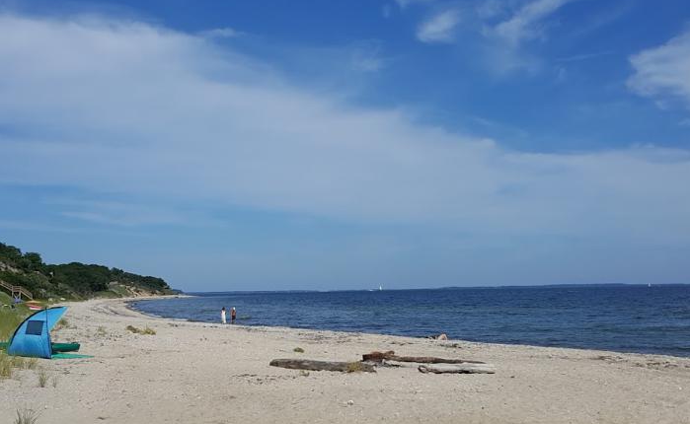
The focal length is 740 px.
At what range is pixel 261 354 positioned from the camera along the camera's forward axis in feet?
78.6

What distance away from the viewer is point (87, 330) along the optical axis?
32465mm

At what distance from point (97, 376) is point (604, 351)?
2021 cm

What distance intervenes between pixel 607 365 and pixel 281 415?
1423 centimetres

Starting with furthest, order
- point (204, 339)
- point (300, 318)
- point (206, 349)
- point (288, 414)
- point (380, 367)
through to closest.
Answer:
1. point (300, 318)
2. point (204, 339)
3. point (206, 349)
4. point (380, 367)
5. point (288, 414)

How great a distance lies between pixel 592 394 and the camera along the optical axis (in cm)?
1508

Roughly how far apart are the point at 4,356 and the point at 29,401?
15.0 feet

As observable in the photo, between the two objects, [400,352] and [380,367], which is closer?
[380,367]

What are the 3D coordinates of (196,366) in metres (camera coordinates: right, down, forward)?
(-3.91, 4.05, 19.25)

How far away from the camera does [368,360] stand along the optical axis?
2078 cm

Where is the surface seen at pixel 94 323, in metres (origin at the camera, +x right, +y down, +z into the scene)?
(-13.82, 6.18, 39.81)

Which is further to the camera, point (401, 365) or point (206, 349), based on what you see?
point (206, 349)

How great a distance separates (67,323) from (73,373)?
67.9 feet

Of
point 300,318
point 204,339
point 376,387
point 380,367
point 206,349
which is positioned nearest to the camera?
point 376,387

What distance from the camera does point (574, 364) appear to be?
22.7m

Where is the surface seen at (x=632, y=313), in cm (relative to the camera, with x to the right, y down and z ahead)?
(2260, 803, 6155)

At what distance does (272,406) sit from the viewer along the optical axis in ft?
40.8

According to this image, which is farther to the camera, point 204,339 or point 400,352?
point 204,339

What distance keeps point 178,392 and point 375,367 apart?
6028 mm

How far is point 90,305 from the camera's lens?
7380 cm

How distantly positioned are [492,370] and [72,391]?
10.1m

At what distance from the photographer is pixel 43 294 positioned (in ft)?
235

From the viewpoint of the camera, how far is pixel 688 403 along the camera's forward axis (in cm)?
1402
